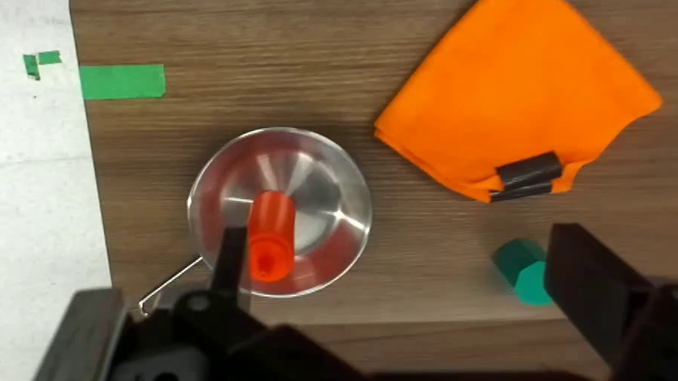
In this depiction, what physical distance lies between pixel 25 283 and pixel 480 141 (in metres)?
1.093

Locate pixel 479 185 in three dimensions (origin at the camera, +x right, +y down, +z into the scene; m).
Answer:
(0.102, -0.004, 0.408)

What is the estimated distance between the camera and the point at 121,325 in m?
0.103

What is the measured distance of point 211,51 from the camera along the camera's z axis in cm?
38.2

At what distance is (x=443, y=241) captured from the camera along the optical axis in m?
0.454

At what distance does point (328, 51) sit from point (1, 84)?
34.65 inches

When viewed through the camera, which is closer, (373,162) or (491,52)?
(491,52)

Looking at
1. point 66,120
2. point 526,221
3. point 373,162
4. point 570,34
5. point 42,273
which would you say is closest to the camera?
point 570,34

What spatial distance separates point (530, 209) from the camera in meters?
0.448

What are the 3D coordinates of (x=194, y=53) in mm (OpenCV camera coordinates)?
(-102, -97, 381)

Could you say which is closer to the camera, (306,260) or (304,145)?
(304,145)

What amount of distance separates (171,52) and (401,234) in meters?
0.225

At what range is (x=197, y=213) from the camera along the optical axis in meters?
0.404

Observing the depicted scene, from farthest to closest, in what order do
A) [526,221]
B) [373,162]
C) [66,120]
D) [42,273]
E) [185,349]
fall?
[42,273] → [66,120] → [526,221] → [373,162] → [185,349]

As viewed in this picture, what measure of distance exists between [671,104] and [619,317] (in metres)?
0.354

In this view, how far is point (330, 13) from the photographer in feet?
1.247

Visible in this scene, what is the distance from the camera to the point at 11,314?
116.3 centimetres

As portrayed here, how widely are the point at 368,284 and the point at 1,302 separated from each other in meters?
1.036

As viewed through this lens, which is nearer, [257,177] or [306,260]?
[257,177]

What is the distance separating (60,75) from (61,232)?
0.324m

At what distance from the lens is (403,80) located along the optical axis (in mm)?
401

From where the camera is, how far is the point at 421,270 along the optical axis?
0.462 meters

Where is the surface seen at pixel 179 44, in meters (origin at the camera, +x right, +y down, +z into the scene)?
(-0.112, -0.103, 0.378)
